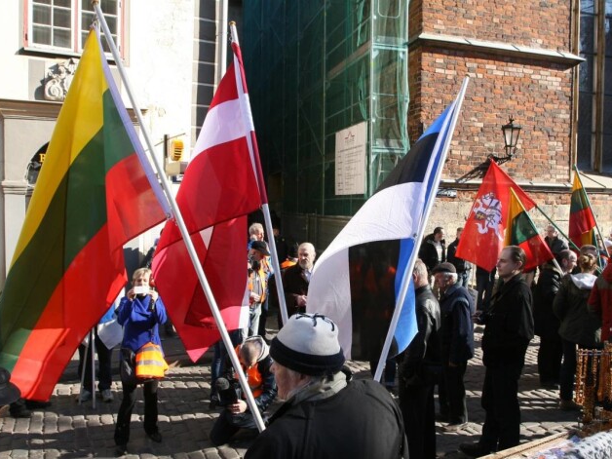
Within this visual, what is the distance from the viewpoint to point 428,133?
147 inches

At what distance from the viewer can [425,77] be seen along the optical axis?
1166cm

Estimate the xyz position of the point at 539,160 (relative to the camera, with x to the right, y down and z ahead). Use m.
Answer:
(5.11, -1.51, 12.64)

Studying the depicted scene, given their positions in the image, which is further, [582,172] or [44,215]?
[582,172]

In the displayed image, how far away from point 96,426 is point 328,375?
4233 millimetres

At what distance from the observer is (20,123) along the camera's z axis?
33.9 ft

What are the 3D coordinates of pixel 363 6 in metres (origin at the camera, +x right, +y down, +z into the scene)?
(1.20, -4.70, 12.20)

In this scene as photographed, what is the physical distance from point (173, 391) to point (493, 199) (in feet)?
14.2

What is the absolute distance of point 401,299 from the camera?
126 inches

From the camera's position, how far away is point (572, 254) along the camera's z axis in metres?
6.87

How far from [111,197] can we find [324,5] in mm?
11793

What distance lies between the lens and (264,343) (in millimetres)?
4898

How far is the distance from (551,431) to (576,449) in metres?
2.61

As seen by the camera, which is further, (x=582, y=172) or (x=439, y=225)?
(x=582, y=172)

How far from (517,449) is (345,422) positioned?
6.54ft

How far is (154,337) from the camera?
5.14m

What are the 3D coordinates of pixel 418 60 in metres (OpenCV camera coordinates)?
(2.28, -3.42, 11.72)

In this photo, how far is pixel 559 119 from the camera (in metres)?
12.8

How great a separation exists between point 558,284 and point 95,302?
5428 mm

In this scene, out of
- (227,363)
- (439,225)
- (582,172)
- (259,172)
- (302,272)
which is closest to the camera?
(259,172)

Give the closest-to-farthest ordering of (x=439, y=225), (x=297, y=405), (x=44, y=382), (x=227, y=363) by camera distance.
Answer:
(x=297, y=405) → (x=44, y=382) → (x=227, y=363) → (x=439, y=225)

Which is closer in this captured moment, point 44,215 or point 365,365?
point 44,215

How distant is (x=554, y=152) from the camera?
12.8m
